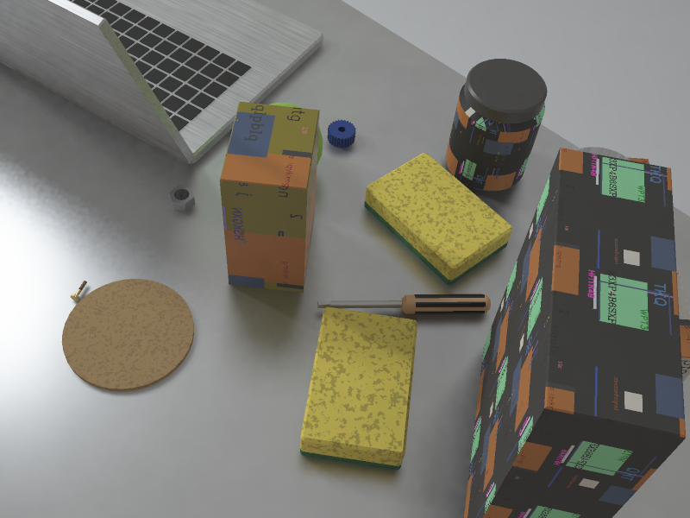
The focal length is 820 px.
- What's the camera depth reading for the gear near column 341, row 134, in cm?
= 75.1
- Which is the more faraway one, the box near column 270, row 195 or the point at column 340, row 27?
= point at column 340, row 27
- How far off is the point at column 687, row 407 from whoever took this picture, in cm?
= 61.6
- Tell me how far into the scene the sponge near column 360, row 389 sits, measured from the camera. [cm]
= 57.8
